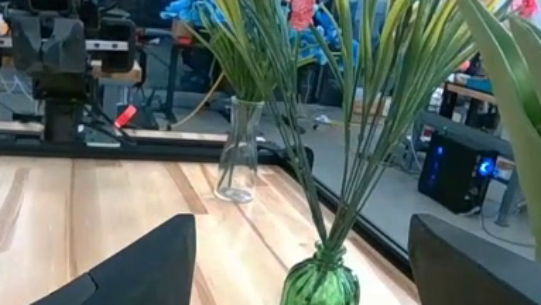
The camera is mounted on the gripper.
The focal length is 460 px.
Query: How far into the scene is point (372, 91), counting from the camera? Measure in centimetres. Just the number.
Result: 27.2
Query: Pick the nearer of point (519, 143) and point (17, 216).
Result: point (519, 143)
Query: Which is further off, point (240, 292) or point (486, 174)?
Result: point (486, 174)
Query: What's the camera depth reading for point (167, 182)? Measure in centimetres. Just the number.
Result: 67.3
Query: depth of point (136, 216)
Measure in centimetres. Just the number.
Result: 55.0
